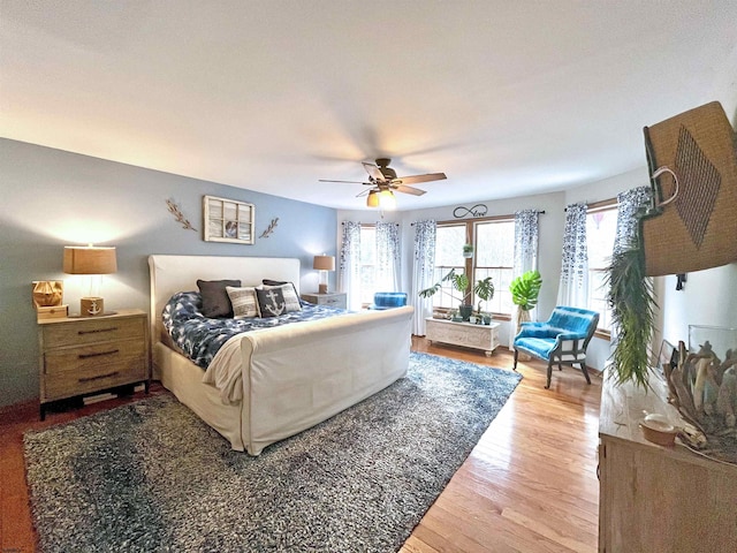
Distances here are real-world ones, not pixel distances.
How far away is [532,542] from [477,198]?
4.40 meters

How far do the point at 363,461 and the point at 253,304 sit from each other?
87.5 inches

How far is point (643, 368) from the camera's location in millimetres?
1384

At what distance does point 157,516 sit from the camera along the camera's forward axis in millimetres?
1578

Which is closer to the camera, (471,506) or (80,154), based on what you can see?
(471,506)

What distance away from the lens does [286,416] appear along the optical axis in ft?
7.50

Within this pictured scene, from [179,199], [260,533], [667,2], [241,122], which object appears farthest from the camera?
[179,199]

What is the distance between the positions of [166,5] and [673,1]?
6.67 ft

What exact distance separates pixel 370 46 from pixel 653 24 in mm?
1240

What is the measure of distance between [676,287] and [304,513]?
2.81m

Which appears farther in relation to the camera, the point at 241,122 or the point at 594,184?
the point at 594,184

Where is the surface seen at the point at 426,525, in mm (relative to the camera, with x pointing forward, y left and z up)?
(1579, -308, -1320)

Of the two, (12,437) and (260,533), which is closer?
(260,533)

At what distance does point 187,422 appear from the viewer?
253 centimetres

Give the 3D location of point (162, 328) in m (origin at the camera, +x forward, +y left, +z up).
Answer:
(3.49, 2.40, -0.61)

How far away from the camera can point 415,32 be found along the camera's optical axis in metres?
1.36

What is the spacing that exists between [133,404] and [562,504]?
352cm

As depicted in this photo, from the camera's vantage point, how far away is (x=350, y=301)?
5996 mm

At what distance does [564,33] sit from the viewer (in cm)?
136

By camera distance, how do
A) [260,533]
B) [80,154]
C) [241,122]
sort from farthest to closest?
[80,154]
[241,122]
[260,533]

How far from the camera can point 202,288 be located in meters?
3.54

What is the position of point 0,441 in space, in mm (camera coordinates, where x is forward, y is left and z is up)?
(2213, 2730, -1226)

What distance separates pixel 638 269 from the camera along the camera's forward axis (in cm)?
127
